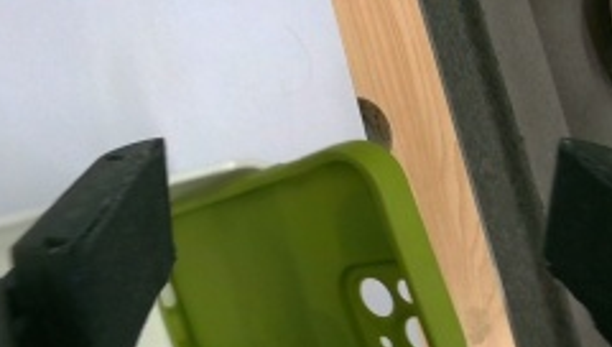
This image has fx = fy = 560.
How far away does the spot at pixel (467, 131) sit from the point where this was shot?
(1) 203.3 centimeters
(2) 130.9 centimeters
2

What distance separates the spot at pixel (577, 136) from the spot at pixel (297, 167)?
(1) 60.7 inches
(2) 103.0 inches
1

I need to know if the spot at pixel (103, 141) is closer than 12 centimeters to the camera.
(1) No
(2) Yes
1

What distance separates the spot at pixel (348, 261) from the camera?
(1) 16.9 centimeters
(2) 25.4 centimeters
1

